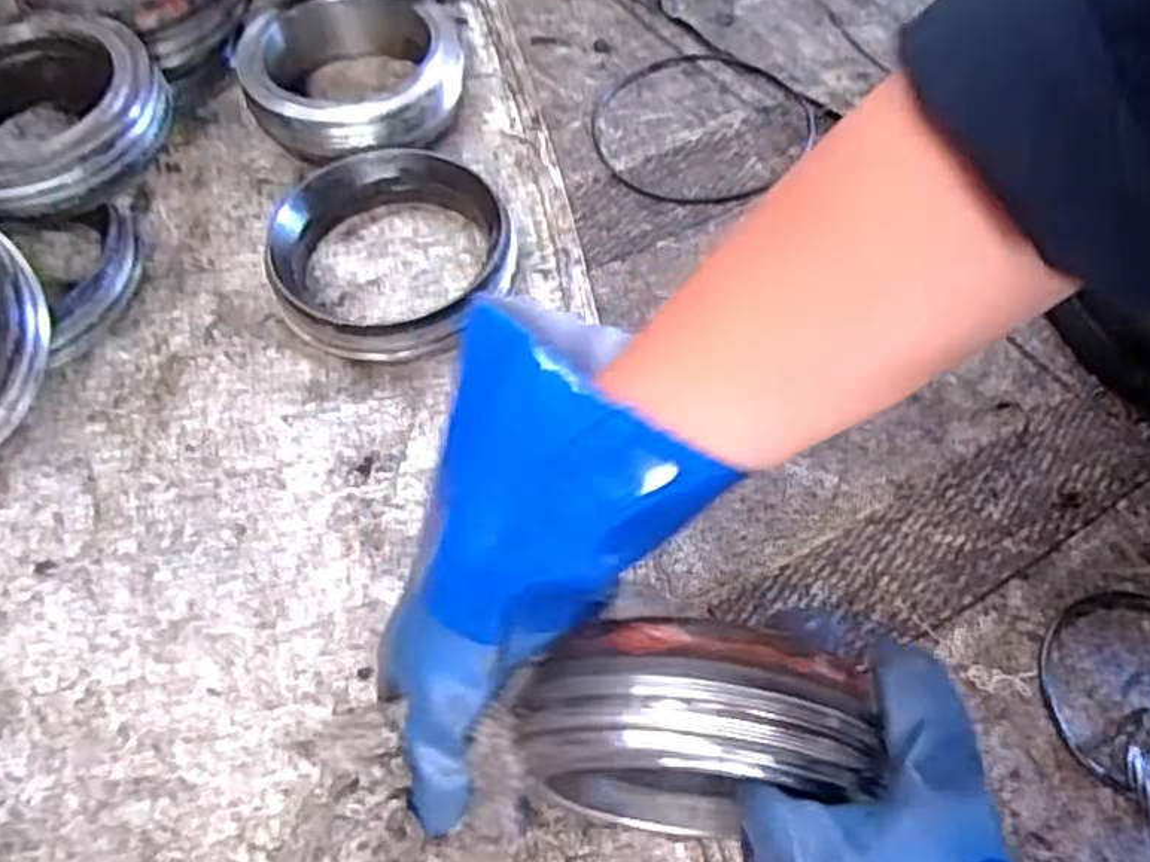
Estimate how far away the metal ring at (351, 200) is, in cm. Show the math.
Edge pixels: (264, 251), (519, 251)
Physical span ~ 16.7 cm
Apparent span = 519 - 264 = 255 px
Focal length ~ 920 px
Depth = focal length * physical span / apparent span = 920 * 16.7 / 255 = 60.3 cm
